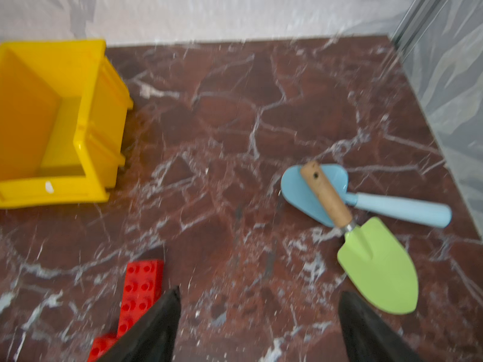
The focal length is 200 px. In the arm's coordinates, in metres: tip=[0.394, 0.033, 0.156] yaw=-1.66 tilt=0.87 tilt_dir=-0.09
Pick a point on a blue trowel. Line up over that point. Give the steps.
Blue trowel: at (301, 192)
Spot straight below the gripper: (253, 285)
Gap right in the picture ≈ 0.057 m
Gap up in the picture ≈ 0.096 m
Picture right, in the arm's axes = (cos(yaw), sin(yaw)) = (cos(-1.66), sin(-1.66)) = (-0.089, -0.996)
Picture up, in the arm's axes = (-sin(yaw), cos(yaw)) = (0.996, -0.089)
Move = gap right × picture right + gap up × picture up = 0.057 × (-0.089, -0.996) + 0.096 × (0.996, -0.089) = (0.091, -0.065) m
New position = tip + move = (0.394, 0.033) + (0.091, -0.065) = (0.485, -0.032) m
Distance to move = √(0.091² + (-0.065)²) = 0.112 m
Already lined up (within 0.02 m)? 0.112 ≥ 0.02, so no
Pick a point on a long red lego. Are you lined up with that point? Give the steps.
Long red lego: at (142, 287)
Spot straight below the gripper: (253, 285)
Gap right in the picture ≈ -0.113 m
Gap up in the picture ≈ 0.000 m
Picture right, in the arm's axes = (cos(yaw), sin(yaw)) = (cos(-1.66), sin(-1.66)) = (-0.089, -0.996)
Picture up, in the arm's axes = (-sin(yaw), cos(yaw)) = (0.996, -0.089)
Move = gap right × picture right + gap up × picture up = -0.113 × (-0.089, -0.996) + 0.000 × (0.996, -0.089) = (0.010, 0.113) m
New position = tip + move = (0.394, 0.033) + (0.010, 0.113) = (0.404, 0.146) m
Distance to move = √(0.010² + 0.113²) = 0.113 m
Lined up (within 0.02 m)? 0.113 ≥ 0.02, so no
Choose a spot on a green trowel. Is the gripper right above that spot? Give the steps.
Green trowel: at (379, 266)
Spot straight below the gripper: (253, 285)
Gap right in the picture ≈ 0.146 m
Gap up in the picture ≈ 0.018 m
Picture right, in the arm's axes = (cos(yaw), sin(yaw)) = (cos(-1.66), sin(-1.66)) = (-0.089, -0.996)
Picture up, in the arm's axes = (-sin(yaw), cos(yaw)) = (0.996, -0.089)
Move = gap right × picture right + gap up × picture up = 0.146 × (-0.089, -0.996) + 0.018 × (0.996, -0.089) = (0.005, -0.147) m
New position = tip + move = (0.394, 0.033) + (0.005, -0.147) = (0.399, -0.114) m
Distance to move = √(0.005² + (-0.147)²) = 0.147 m
Lined up (within 0.02 m)? 0.147 ≥ 0.02, so no
